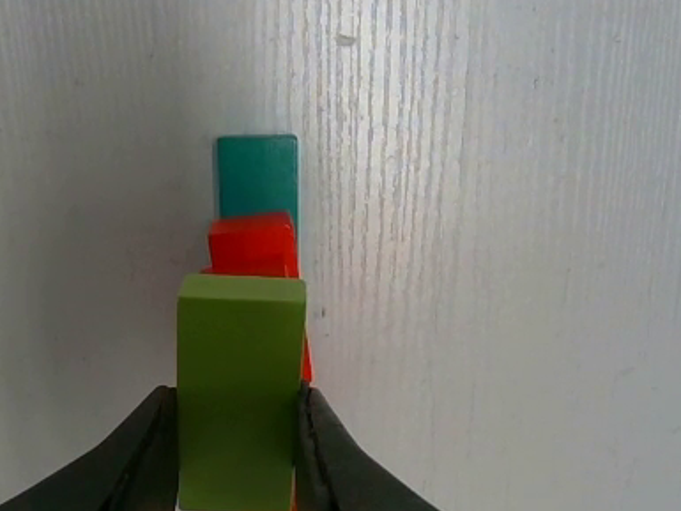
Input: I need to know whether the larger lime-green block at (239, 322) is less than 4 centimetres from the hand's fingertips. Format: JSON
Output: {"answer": true}
